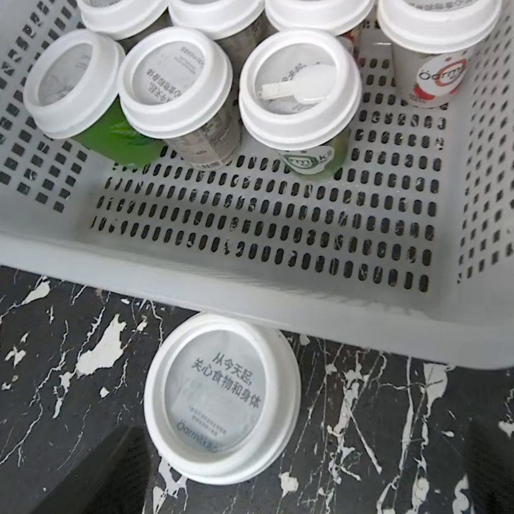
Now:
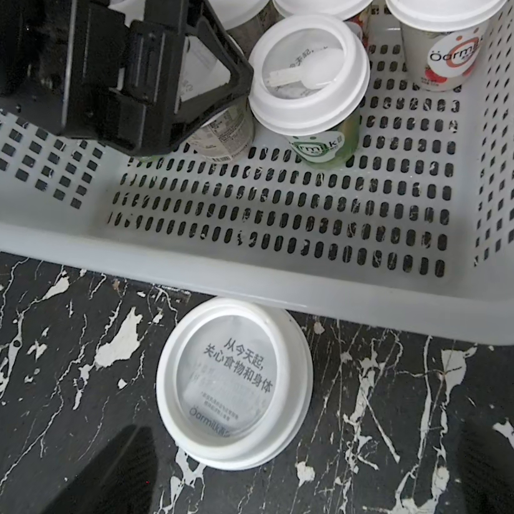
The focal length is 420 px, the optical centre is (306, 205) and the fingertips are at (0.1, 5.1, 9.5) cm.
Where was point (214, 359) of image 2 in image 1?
[203, 373]
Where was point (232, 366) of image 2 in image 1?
[221, 380]
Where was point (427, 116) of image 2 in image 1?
[414, 132]
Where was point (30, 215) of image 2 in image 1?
[10, 219]
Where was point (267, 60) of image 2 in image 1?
[260, 72]
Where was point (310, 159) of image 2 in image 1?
[299, 171]
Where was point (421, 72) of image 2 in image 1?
[409, 89]
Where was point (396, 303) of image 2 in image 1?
[383, 325]
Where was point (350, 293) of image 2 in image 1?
[339, 314]
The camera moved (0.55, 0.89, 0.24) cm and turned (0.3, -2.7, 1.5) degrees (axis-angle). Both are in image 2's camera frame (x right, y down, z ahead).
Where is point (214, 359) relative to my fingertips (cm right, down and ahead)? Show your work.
In image 1: (203, 373)
Lens distortion: small
Without the rotation = (203, 373) rotated by (-0.3, 2.7, -1.5) degrees = (228, 376)
Parallax in y = 376 - 359 = 17 px
Pixels from centre = 376 - 205 = 171 px
Depth = (focal length * move down - pixels from centre * move ahead) / parallax = (420 * 0.89 - 171 * 0.24) / 17 = (373.8 - 41.04) / 17 = 332.76 / 17 = 19.6 cm
Right of the camera ≈ -4.3 cm
Down from the camera ≈ 6.7 cm
From the fingertips = (right, down, depth) - fingertips = (-4.3, 6.7, 19.6) - (0.1, 5.1, 9.5) = (-4.4, 1.6, 10.1) cm
Between the fingers? no
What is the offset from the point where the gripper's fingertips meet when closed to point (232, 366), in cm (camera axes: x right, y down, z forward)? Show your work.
In image 1: (221, 380)
Lens distortion: small
Without the rotation = (221, 380) rotated by (-0.3, 2.7, -1.5) degrees = (246, 383)
Parallax in y = 383 - 366 = 17 px
Pixels from centre = 383 - 205 = 178 px
Depth = (focal length * move down - pixels from centre * move ahead) / parallax = (420 * 0.89 - 178 * 0.24) / 17 = (373.8 - 42.72) / 17 = 331.08 / 17 = 19.5 cm
Right of the camera ≈ -3.4 cm
Down from the camera ≈ 7.0 cm
From the fingertips = (right, down, depth) - fingertips = (-3.4, 7.0, 19.5) - (0.1, 5.1, 9.5) = (-3.5, 1.9, 10.0) cm
Between the fingers? no
